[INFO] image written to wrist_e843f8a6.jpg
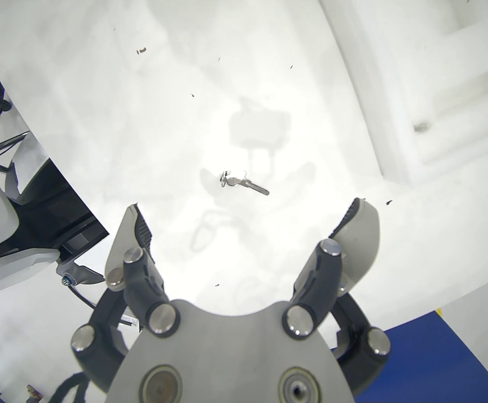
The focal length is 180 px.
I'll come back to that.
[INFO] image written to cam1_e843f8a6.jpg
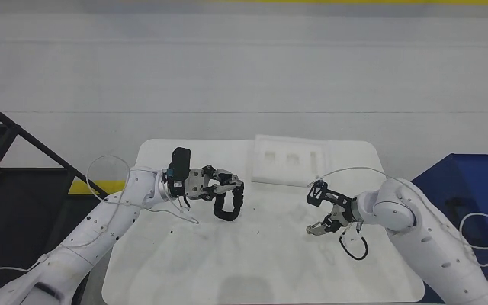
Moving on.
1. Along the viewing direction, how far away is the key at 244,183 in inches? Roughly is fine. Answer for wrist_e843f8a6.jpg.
9 inches
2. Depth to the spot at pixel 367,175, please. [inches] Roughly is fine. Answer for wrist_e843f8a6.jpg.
8 inches
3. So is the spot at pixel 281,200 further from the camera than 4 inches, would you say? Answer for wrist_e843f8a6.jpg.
Yep
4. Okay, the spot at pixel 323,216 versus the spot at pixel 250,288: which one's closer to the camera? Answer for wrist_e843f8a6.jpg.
The spot at pixel 323,216
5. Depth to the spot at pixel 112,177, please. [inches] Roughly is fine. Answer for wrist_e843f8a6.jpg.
10 inches
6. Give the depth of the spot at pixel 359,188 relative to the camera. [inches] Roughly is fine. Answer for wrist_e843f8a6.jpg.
9 inches
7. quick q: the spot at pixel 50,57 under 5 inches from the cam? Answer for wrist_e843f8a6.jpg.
Nope
